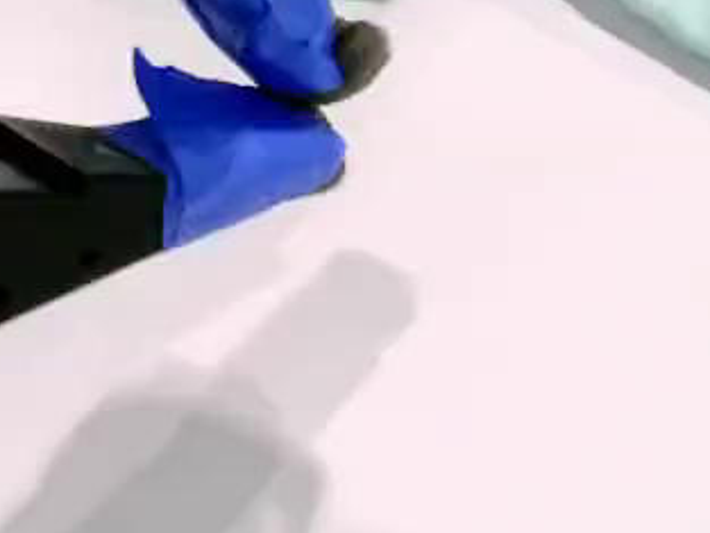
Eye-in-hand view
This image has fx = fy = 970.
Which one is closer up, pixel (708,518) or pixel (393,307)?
Should be pixel (708,518).
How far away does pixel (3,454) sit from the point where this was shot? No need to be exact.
18 cm.
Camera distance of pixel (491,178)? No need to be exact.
18 cm.
